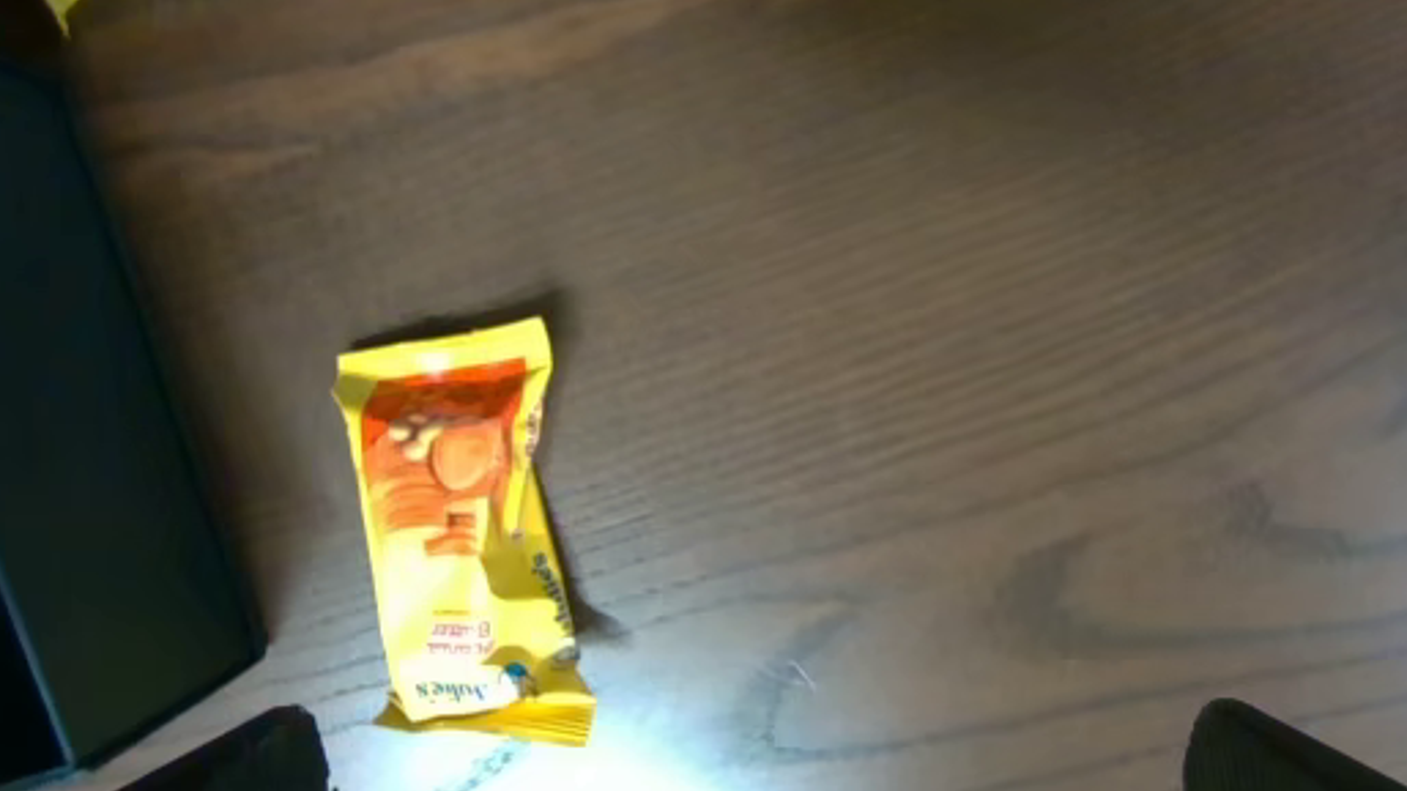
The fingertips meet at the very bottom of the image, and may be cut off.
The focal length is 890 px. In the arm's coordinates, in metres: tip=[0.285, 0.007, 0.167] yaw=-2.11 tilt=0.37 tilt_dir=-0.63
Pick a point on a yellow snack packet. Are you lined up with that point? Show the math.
Yellow snack packet: at (442, 395)
Going straight down, the gripper lands at: (723, 524)
Error right in the picture ≈ -0.080 m
Error up in the picture ≈ 0.040 m
Picture right, in the arm's axes = (cos(yaw), sin(yaw)) = (cos(-2.11), sin(-2.11)) = (-0.513, -0.858)
Picture up, in the arm's axes = (-sin(yaw), cos(yaw)) = (0.858, -0.513)
Move = error right × picture right + error up × picture up = -0.080 × (-0.513, -0.858) + 0.040 × (0.858, -0.513) = (0.075, 0.048) m
Goal = tip + move = (0.285, 0.007) + (0.075, 0.048) = (0.360, 0.055) m
Length of the move = √(0.075² + 0.048²) = 0.089 m
Lined up (within 0.02 m)? 0.089 ≥ 0.02, so no
